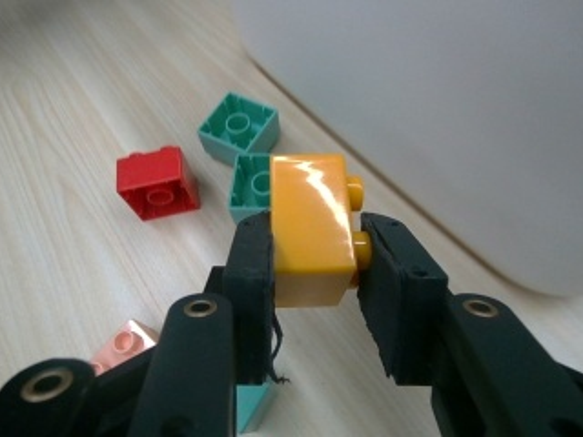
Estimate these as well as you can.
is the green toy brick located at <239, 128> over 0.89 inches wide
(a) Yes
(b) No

a

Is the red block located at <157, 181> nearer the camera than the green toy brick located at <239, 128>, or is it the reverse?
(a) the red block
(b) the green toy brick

a

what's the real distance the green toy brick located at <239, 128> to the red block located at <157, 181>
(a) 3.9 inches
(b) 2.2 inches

b

